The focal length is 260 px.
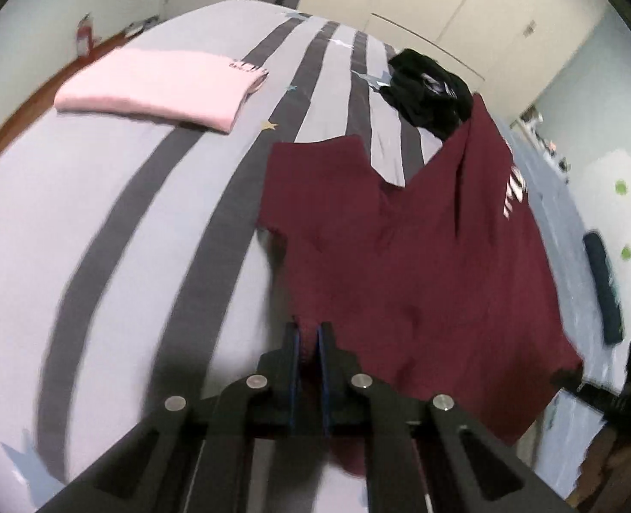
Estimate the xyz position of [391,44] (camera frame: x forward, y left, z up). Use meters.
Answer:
(1.056, -0.419, 1.161)

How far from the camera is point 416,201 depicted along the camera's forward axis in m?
0.262

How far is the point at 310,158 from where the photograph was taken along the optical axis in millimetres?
240

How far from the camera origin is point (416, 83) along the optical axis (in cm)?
41.5

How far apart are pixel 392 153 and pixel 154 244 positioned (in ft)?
0.983

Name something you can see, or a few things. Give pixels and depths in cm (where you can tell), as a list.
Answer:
- folded pink garment (157,86): 22.0 cm
- striped bed (101,236): 16.2 cm
- crumpled black garment (427,90): 39.6 cm
- dark blue roll (603,288)
- maroon T-shirt (401,258): 22.1 cm

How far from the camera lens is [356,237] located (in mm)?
208

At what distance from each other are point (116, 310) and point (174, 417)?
133 millimetres

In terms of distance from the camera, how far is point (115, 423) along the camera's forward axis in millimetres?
111

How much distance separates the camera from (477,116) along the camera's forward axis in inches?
13.86

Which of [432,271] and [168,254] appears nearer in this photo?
[168,254]

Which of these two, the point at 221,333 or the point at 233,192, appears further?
the point at 233,192

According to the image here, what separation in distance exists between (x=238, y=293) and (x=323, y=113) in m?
0.265

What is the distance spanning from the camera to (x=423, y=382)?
0.588 feet

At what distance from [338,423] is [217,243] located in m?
0.163

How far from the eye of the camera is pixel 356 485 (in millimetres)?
142

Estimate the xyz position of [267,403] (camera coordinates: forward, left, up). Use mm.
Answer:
(72, 15, -46)
